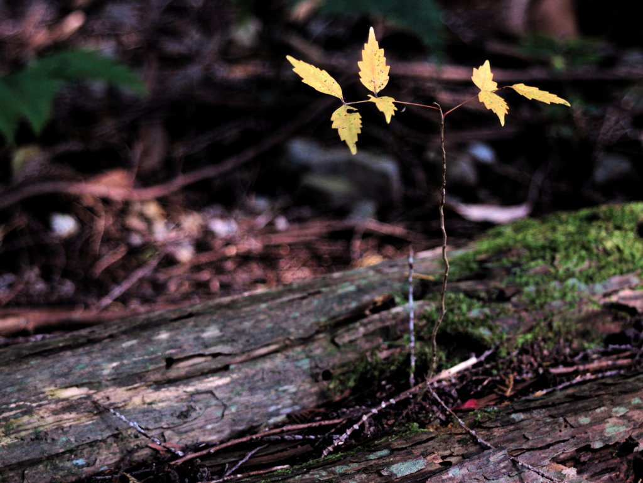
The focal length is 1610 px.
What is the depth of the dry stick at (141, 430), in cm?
100.0
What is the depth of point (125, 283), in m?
1.706
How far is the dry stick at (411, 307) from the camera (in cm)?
105.7
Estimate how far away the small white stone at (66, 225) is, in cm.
198.5
